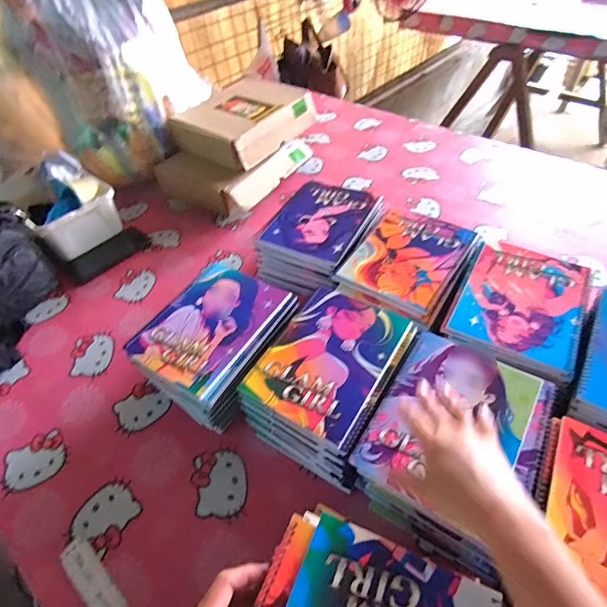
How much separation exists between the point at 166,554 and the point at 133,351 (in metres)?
0.251

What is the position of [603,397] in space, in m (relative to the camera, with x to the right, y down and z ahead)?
(0.337, 0.106, 0.447)

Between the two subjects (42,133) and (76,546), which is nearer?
(76,546)

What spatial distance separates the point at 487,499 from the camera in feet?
0.975

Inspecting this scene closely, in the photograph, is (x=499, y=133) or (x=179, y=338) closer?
(x=179, y=338)

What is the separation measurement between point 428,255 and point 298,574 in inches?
18.23

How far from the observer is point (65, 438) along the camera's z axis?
56.8cm

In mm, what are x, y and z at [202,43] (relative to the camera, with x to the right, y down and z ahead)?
(-330, -848, 1298)

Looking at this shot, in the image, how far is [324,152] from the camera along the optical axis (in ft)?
3.383

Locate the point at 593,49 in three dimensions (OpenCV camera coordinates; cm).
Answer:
(106.1, -92.8, 145.5)

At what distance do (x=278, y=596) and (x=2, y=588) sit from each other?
1347mm

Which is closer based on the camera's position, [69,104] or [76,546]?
[76,546]

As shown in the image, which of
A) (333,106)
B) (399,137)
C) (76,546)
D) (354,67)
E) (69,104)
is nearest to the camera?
(76,546)

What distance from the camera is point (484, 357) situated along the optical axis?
1.560ft

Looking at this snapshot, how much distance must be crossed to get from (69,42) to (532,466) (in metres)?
1.042

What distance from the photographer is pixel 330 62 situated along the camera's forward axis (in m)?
1.520

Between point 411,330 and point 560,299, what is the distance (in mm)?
209

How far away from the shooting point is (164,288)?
75.0 centimetres

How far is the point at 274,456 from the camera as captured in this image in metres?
0.524

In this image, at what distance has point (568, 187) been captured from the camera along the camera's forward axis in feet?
2.918

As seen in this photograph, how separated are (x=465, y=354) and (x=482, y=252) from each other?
201mm

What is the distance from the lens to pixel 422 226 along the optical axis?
662 millimetres

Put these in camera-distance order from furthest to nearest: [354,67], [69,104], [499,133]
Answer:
[499,133], [354,67], [69,104]
